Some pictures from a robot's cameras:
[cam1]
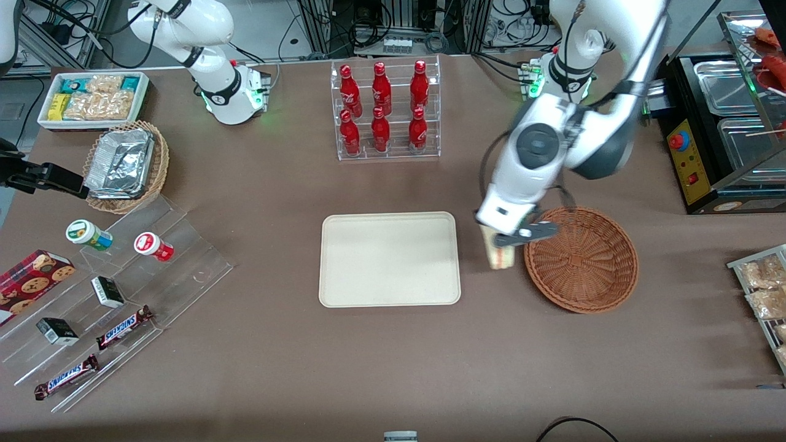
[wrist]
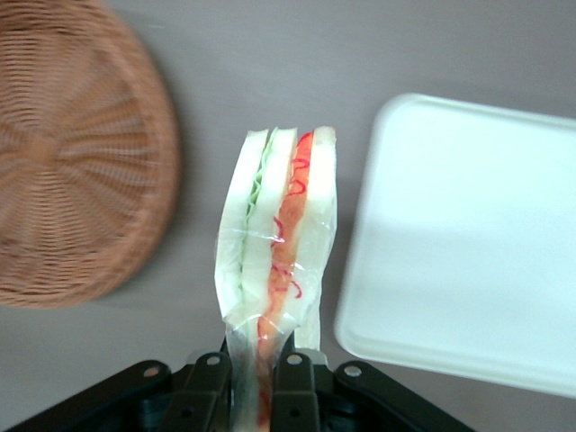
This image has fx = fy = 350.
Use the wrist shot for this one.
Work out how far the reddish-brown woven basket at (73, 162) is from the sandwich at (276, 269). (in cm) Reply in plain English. Straight-line distance, the reddish-brown woven basket at (73, 162) to the sandwich at (276, 269): 29.4 centimeters.
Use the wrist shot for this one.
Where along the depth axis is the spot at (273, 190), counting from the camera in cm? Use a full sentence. From the look of it, the spot at (273, 190) is 15.5 centimeters from the camera.
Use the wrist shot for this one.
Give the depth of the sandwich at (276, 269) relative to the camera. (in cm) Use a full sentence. The distance from the camera to the sandwich at (276, 269) is 13.9 centimeters.
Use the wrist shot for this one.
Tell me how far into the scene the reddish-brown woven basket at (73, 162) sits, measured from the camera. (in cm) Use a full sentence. From the look of it, the reddish-brown woven basket at (73, 162) is 33.6 centimeters from the camera.
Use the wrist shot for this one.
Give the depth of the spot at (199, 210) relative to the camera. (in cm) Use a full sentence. The estimated depth of the spot at (199, 210) from the camera is 35.2 centimeters.
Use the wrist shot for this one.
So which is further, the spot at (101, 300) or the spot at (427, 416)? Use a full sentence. Seen from the camera, of the spot at (101, 300) and the spot at (427, 416) the further one is the spot at (101, 300).
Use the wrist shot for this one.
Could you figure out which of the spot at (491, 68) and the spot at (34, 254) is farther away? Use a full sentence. Checking the spot at (491, 68) against the spot at (34, 254), the farther from the camera turns out to be the spot at (34, 254).
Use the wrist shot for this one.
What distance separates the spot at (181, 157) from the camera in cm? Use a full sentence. Seen from the camera, the spot at (181, 157) lies at a depth of 34.3 centimeters.
